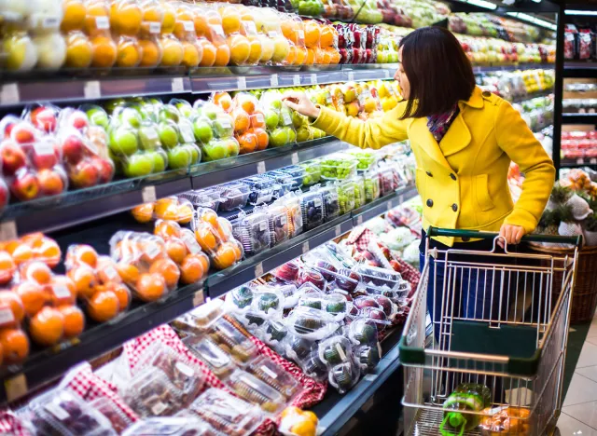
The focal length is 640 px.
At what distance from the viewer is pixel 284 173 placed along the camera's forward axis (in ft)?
11.9

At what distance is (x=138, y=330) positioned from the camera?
200 centimetres

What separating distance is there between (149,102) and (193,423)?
1.15 metres

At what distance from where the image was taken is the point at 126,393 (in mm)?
2129

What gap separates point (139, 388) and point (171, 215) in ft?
2.33

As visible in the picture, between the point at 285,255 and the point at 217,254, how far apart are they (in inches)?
18.0

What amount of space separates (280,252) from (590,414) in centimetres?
185

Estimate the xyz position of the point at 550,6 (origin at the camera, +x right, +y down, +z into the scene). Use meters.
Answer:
(2.35, -1.97, 5.98)

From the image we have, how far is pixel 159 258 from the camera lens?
86.2 inches

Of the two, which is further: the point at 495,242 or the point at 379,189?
the point at 379,189

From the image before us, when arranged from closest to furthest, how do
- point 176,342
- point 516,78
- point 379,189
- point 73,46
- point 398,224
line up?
point 73,46
point 176,342
point 379,189
point 398,224
point 516,78

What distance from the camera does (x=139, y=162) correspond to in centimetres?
206

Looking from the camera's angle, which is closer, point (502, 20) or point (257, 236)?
point (257, 236)

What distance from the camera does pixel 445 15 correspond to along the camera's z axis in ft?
18.5

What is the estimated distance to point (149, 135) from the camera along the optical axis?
2.15 meters

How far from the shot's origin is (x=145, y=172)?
6.84 ft

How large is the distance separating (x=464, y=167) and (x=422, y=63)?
46cm

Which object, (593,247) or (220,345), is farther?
(593,247)

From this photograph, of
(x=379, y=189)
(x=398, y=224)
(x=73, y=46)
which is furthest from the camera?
(x=398, y=224)

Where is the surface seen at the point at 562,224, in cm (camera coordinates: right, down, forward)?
(172, 5, 417)

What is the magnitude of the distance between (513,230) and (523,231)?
0.18 ft

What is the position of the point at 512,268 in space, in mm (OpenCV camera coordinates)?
(825, 196, 2473)

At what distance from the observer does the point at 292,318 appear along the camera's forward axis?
116 inches
